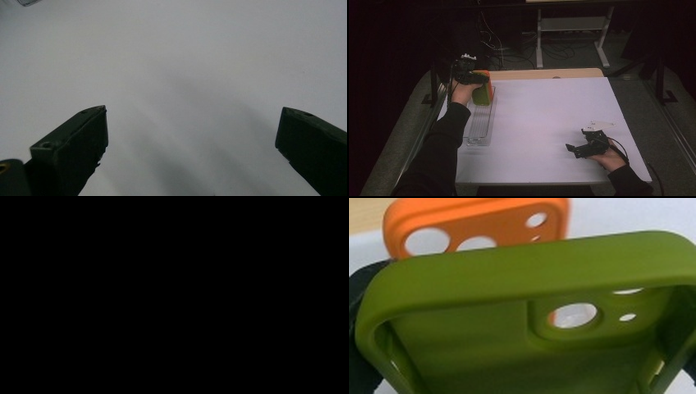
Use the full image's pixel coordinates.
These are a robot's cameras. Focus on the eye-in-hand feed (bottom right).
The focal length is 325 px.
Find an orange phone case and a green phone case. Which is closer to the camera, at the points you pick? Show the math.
Orange phone case: at (481, 219), depth ≈ 11.8 cm
Green phone case: at (541, 325), depth ≈ 7.8 cm
Compare the depths: 7.8 < 11.8
Closer: green phone case
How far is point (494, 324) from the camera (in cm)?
7.5
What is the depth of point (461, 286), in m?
0.061
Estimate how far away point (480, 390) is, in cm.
9.2
